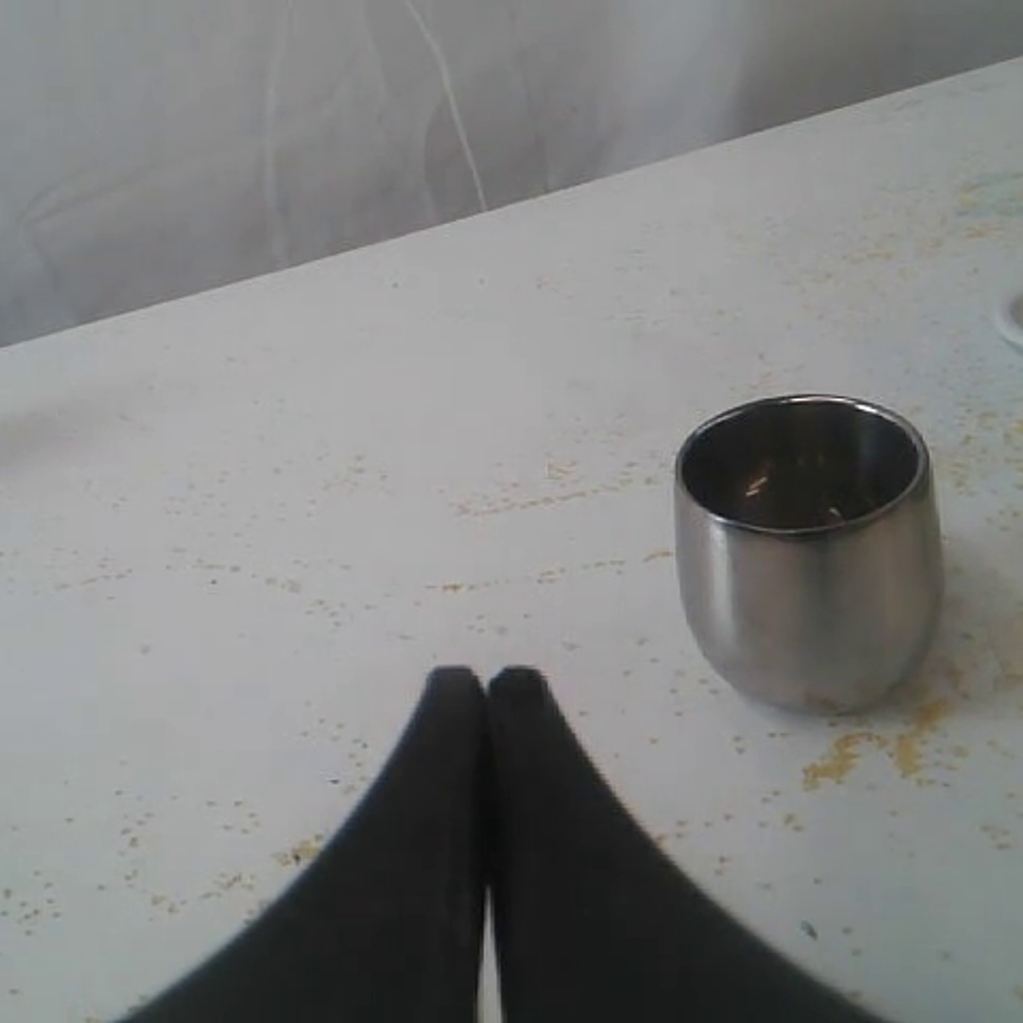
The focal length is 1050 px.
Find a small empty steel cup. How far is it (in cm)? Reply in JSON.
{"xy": [813, 546], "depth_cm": 27.2}
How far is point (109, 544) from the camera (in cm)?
47.8
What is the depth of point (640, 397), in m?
0.47
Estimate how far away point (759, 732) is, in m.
0.31
